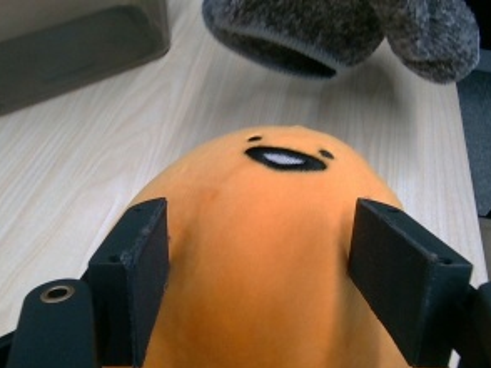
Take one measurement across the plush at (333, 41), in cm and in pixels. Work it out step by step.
Physical size ≈ 15.3 cm
Opposite edges: (219, 41), (478, 41)
Apparent size = 478 - 219 = 259 px
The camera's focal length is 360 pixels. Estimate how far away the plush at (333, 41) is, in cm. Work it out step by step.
Distance from the camera = focal length × physical size / apparent size = 360 × 15.3 / 259 = 21.3 cm
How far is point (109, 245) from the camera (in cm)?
7.4
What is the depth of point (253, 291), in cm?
7.8
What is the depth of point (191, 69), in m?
0.32
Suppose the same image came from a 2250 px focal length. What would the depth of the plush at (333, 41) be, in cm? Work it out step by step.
Distance from the camera = focal length × physical size / apparent size = 2250 × 15.3 / 259 = 132.9 cm
